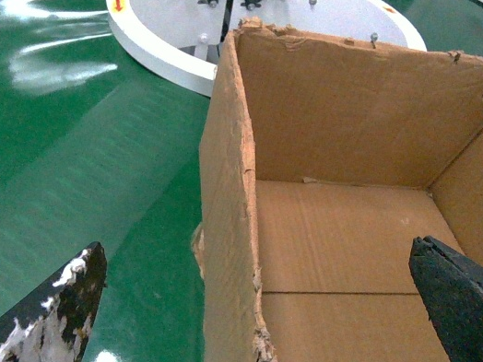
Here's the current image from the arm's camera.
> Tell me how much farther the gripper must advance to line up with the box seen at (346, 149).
30.8 centimetres
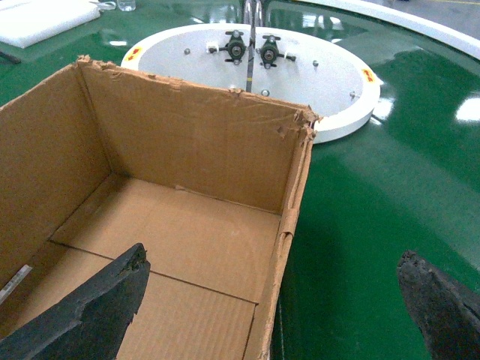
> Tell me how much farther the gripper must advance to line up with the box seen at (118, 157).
35.1 centimetres
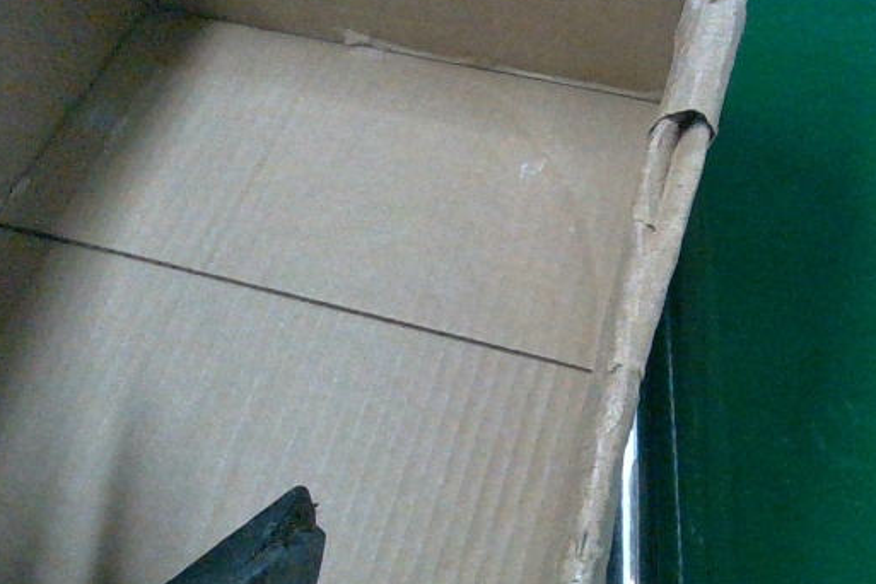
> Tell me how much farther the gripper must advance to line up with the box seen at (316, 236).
22.1 centimetres
